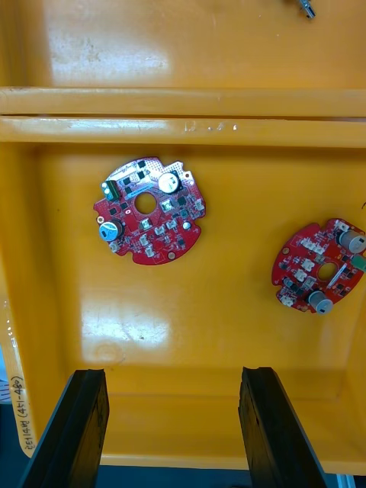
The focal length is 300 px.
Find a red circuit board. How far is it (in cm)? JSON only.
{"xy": [313, 246], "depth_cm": 25.5}
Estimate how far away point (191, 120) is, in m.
0.181
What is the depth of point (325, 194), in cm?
25.5
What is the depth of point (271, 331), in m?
0.303
